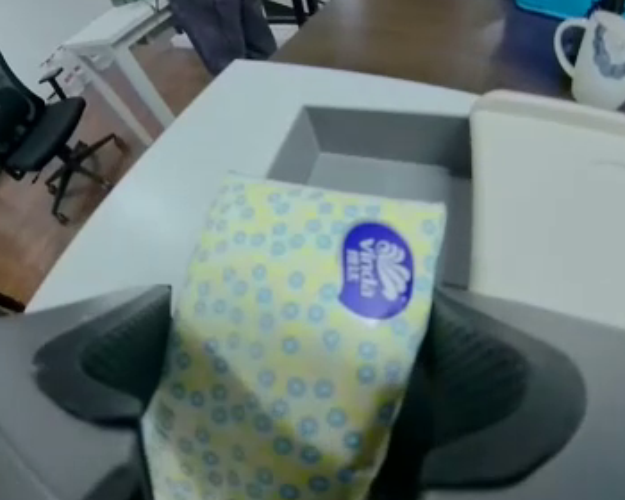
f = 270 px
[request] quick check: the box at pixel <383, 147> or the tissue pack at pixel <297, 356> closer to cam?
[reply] The tissue pack.
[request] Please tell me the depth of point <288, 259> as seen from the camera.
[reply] 8.3 cm.
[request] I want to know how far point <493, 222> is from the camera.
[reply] 10.9 cm.
